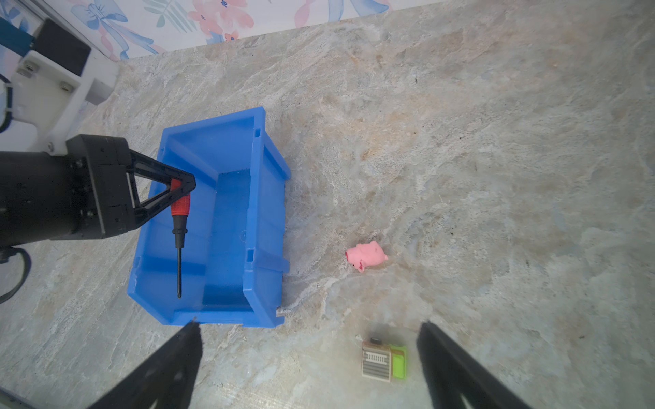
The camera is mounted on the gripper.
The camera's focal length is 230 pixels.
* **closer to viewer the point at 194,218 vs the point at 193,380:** the point at 193,380
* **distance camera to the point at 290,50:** 461 mm
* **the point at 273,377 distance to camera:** 289 mm
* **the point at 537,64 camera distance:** 321 mm
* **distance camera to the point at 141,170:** 209 mm
